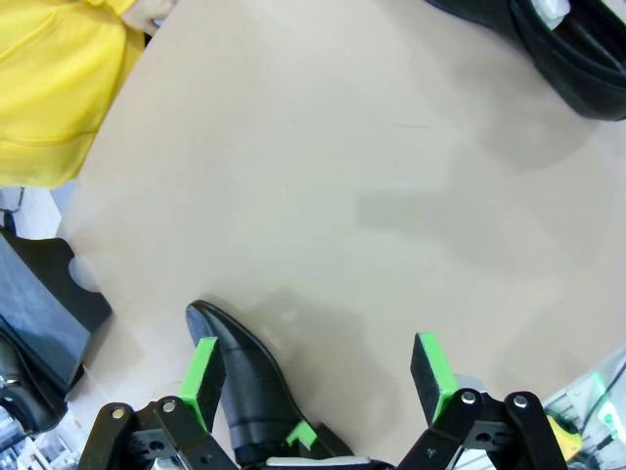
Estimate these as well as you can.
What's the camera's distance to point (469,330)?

30.2 centimetres

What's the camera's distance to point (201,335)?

38.0 centimetres

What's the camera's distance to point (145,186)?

40.2 centimetres

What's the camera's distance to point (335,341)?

35.5 centimetres

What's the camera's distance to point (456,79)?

25.8 centimetres

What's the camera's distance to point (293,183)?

33.1 centimetres

